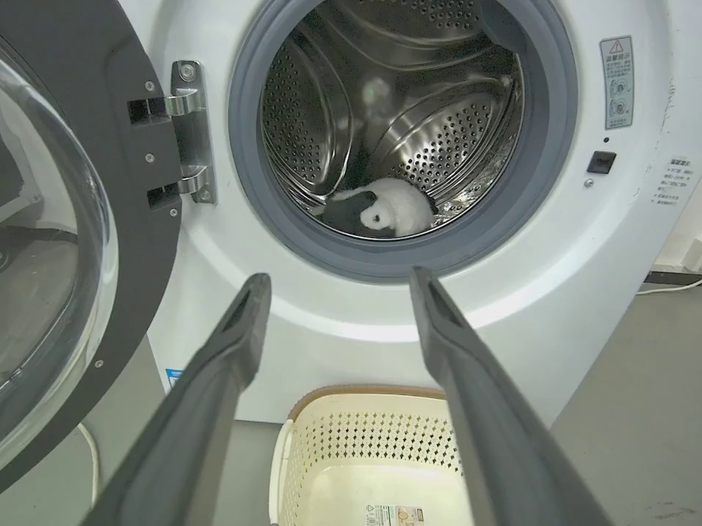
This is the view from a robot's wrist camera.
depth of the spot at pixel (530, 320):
0.457 meters
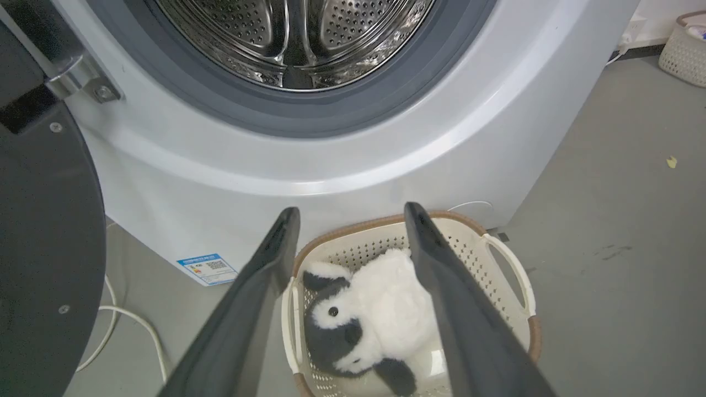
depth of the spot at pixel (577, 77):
0.296 meters
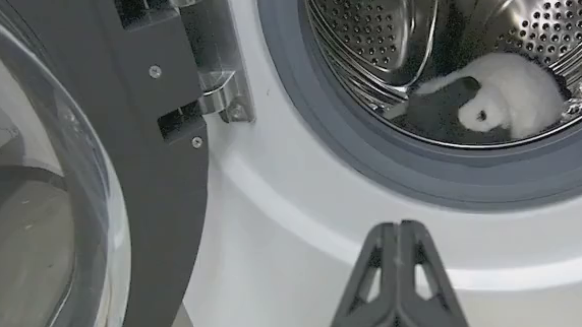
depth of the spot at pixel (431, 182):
0.424 meters
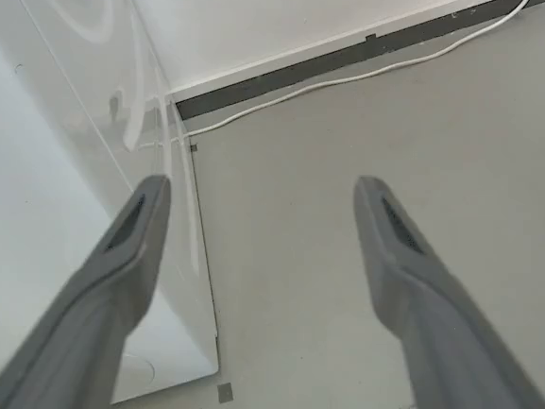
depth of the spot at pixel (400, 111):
0.791 meters
